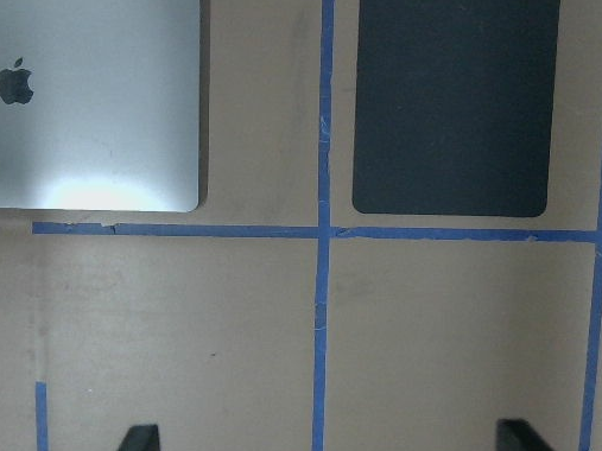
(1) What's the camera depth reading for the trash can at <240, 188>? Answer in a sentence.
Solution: I don't see the trash can anywhere in the frame.
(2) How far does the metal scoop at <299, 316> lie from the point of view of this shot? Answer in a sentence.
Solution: I'd need a view that shows the metal scoop, and this one doesn't.
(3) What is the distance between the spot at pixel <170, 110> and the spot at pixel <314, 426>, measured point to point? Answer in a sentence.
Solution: The spot at pixel <314, 426> lies at a distance from the spot at pixel <170, 110> of about 30.0cm.
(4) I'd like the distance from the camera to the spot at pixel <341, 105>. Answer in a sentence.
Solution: The image puts the spot at pixel <341, 105> at a depth of 46.4cm.
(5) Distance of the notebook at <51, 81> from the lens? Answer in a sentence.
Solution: From where the picture was taken, the notebook at <51, 81> is about 45.0cm away.
